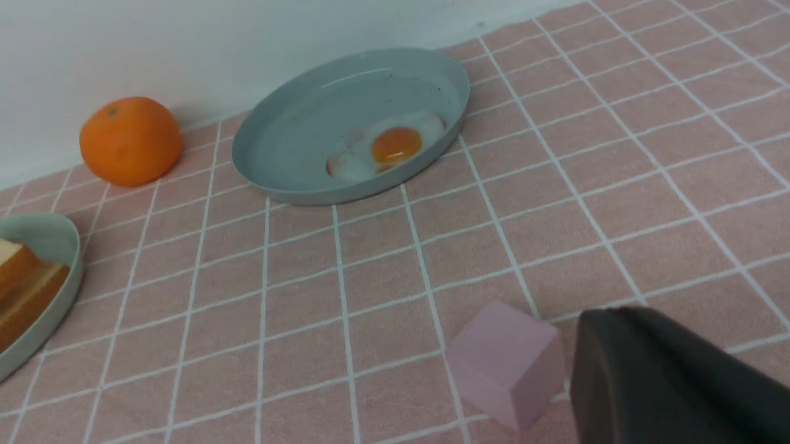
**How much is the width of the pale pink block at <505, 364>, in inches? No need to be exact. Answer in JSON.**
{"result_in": 2}

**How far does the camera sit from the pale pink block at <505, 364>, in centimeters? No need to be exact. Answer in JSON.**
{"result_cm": 26}

